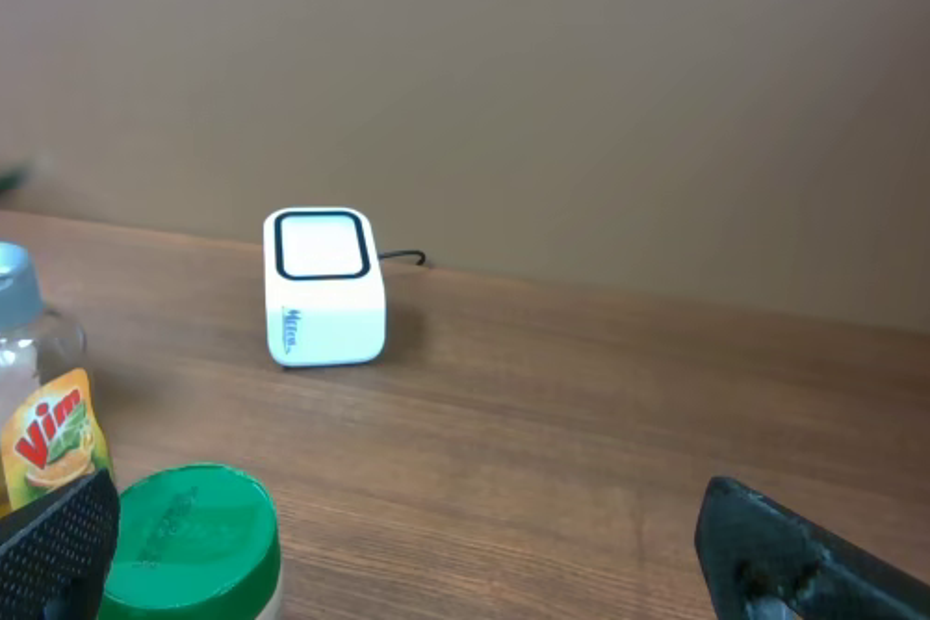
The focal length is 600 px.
Query: If the image is turned a quarter turn counterclockwise, does the bottle at (12, 390) end up higher or lower than the green lid?
Result: lower
Query: Suppose the green lid leans over sideways onto the bottle at (12, 390). Which side of the green lid should be propped, left or right, camera's view?
Result: left
